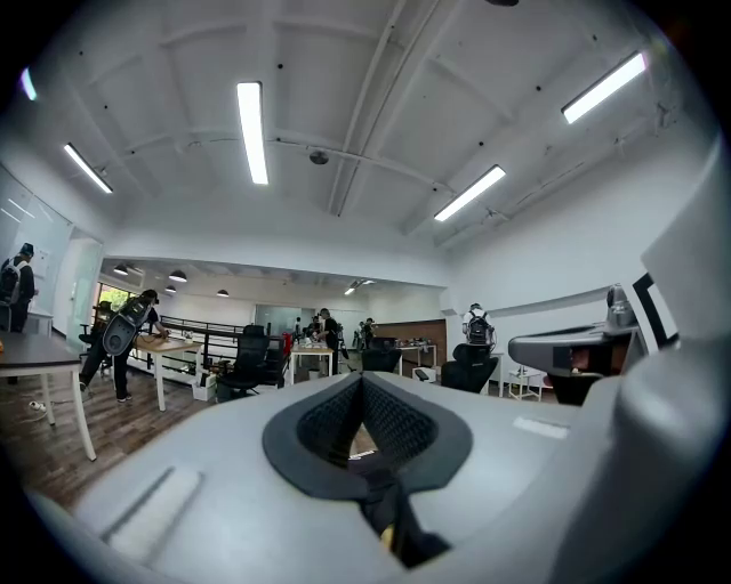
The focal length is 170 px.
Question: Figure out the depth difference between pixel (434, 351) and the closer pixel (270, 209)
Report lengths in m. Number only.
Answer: 1.52

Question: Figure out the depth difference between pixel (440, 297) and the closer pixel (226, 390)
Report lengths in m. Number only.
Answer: 2.36

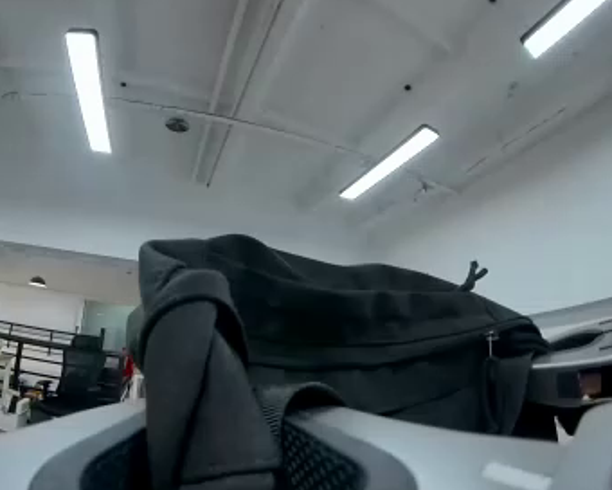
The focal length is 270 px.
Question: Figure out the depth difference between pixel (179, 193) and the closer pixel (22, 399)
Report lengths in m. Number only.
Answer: 1.97

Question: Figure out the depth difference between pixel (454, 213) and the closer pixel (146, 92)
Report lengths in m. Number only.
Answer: 1.45

